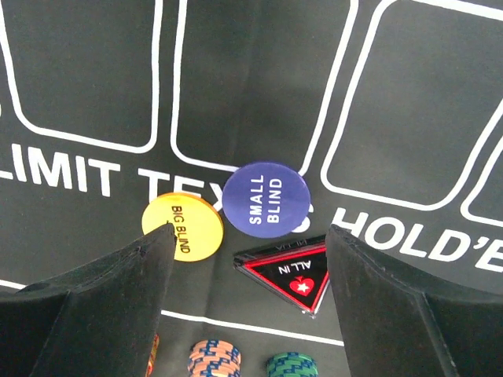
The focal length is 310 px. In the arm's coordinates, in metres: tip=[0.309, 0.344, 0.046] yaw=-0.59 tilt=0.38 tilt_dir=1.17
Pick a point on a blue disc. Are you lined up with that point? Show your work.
Blue disc: pixel (266, 196)
Spot straight below the gripper: (252, 206)
Error right in the picture ≈ 0.006 m
Error up in the picture ≈ 0.007 m
Picture right, in the arm's axes = (cos(yaw), sin(yaw)) = (cos(-0.59), sin(-0.59)) = (0.831, -0.556)
Picture up, in the arm's axes = (-sin(yaw), cos(yaw)) = (0.556, 0.831)
Move = error right * picture right + error up * picture up = 0.006 * (0.831, -0.556) + 0.007 * (0.556, 0.831) = (0.009, 0.002) m
New position = tip + move = (0.309, 0.344) + (0.009, 0.002) = (0.318, 0.346) m
Distance to move = sqrt(0.009^2 + 0.002^2) = 0.009 m
Lined up (within 0.02 m)? 0.009 < 0.02, so yes
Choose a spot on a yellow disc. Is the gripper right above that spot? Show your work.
Yellow disc: pixel (198, 224)
Spot straight below the gripper: (252, 206)
Error right in the picture ≈ -0.032 m
Error up in the picture ≈ -0.013 m
Picture right, in the arm's axes = (cos(yaw), sin(yaw)) = (cos(-0.59), sin(-0.59)) = (0.831, -0.556)
Picture up, in the arm's axes = (-sin(yaw), cos(yaw)) = (0.556, 0.831)
Move = error right * picture right + error up * picture up = -0.032 * (0.831, -0.556) + (-0.013) * (0.556, 0.831) = (-0.034, 0.007) m
New position = tip + move = (0.309, 0.344) + (-0.034, 0.007) = (0.275, 0.351) m
Distance to move = sqrt((-0.034)^2 + 0.007^2) = 0.035 m
Lined up (within 0.02 m)? 0.035 >= 0.02, so no
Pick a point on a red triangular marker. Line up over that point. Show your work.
Red triangular marker: pixel (291, 270)
Spot straight below the gripper: (252, 206)
Error right in the picture ≈ 0.024 m
Error up in the picture ≈ -0.043 m
Picture right, in the arm's axes = (cos(yaw), sin(yaw)) = (cos(-0.59), sin(-0.59)) = (0.831, -0.556)
Picture up, in the arm's axes = (-sin(yaw), cos(yaw)) = (0.556, 0.831)
Move = error right * picture right + error up * picture up = 0.024 * (0.831, -0.556) + (-0.043) * (0.556, 0.831) = (-0.004, -0.049) m
New position = tip + move = (0.309, 0.344) + (-0.004, -0.049) = (0.305, 0.295) m
Distance to move = sqrt((-0.004)^2 + (-0.049)^2) = 0.049 m
Lined up before the move (within 0.02 m)? 0.049 >= 0.02, so no
